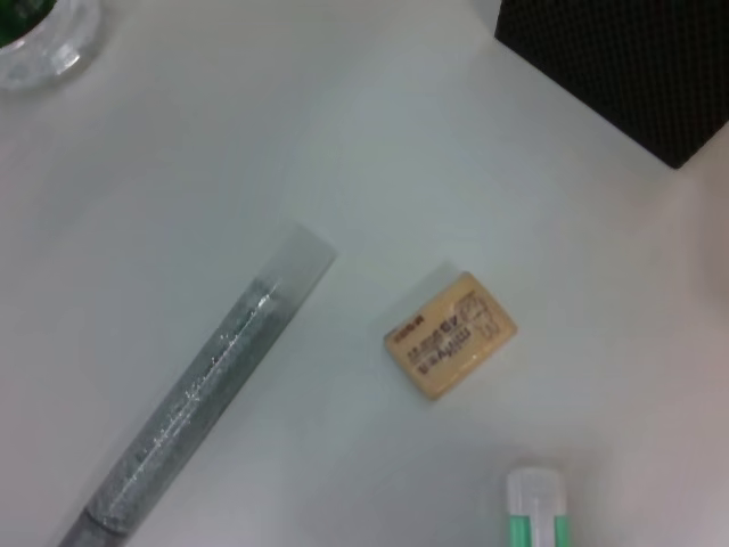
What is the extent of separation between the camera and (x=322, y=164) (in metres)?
0.21

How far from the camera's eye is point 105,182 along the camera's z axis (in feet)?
0.71

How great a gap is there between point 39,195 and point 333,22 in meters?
0.11

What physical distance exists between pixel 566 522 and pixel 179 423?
10.8 cm

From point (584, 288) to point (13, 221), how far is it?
174 mm

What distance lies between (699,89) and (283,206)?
4.65 inches

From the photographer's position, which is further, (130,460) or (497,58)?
(497,58)

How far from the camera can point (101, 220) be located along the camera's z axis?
8.41 inches

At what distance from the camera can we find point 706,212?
0.20 metres

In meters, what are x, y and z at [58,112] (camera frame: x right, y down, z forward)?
(-0.100, -0.052, 0.223)

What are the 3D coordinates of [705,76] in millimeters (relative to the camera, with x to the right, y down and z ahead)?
(82, -49, 171)

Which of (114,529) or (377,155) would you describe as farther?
(377,155)

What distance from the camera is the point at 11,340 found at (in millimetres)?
207

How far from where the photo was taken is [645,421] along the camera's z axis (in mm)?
191

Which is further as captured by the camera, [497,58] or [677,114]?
[497,58]

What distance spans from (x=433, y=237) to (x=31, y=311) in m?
0.12

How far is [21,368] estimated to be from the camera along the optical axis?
0.20m

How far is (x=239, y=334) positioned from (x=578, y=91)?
0.12 meters

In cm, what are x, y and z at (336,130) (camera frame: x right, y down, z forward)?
(-1.1, -4.5, 21.5)

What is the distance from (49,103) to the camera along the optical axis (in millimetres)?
224

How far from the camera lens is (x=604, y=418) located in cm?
19.2
